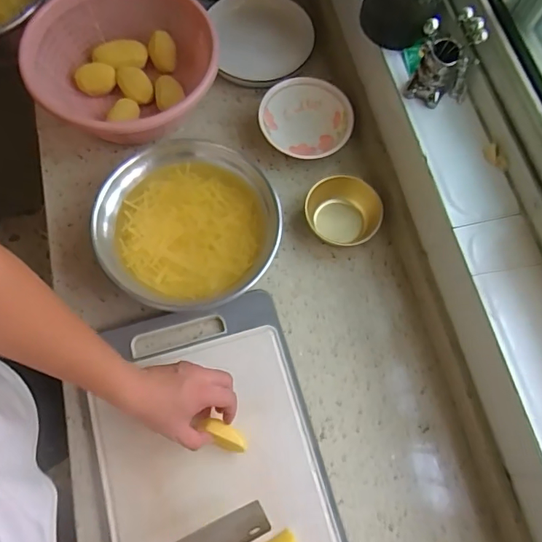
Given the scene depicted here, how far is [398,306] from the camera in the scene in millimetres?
696

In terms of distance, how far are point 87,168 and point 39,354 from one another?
1.351 ft

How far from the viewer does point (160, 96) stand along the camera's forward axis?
0.794 metres

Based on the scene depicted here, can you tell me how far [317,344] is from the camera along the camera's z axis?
682 mm

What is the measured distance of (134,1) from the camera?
75.5 cm

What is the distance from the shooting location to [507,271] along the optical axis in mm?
580

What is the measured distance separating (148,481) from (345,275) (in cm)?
39.6

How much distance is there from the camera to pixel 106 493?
0.599 m

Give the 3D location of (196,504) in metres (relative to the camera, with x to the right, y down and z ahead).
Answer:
(-0.095, 0.298, 0.600)

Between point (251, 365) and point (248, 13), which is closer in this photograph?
point (251, 365)

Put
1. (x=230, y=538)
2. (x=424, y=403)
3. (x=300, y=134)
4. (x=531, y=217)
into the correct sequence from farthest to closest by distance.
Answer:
(x=300, y=134) > (x=424, y=403) > (x=531, y=217) > (x=230, y=538)

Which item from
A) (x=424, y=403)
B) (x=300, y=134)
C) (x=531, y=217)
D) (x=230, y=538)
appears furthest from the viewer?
(x=300, y=134)

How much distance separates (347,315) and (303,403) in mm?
142

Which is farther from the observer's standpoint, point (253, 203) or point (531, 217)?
point (253, 203)

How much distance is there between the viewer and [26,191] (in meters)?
0.962

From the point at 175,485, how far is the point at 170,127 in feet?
1.821

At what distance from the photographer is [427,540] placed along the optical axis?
60.1 centimetres

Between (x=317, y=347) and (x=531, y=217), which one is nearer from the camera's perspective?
(x=531, y=217)

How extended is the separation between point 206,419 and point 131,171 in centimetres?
35.0

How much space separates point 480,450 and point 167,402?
0.408 metres

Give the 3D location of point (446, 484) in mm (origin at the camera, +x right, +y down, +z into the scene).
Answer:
(232, 281, 620)

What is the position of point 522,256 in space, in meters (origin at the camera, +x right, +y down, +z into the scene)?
(0.314, -0.018, 0.586)

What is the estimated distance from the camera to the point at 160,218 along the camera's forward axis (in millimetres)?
694
